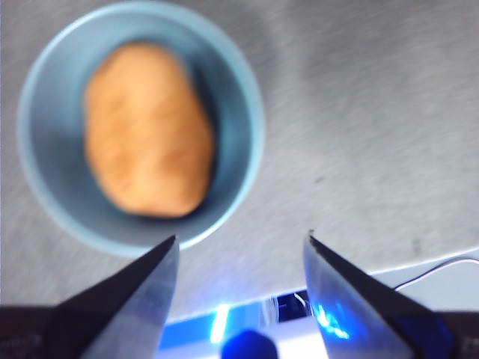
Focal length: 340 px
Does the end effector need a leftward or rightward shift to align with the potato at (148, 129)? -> left
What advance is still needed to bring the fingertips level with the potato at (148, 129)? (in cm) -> 4.9 centimeters
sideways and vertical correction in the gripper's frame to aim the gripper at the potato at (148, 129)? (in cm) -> 4.8 centimeters left; 3.5 centimeters up
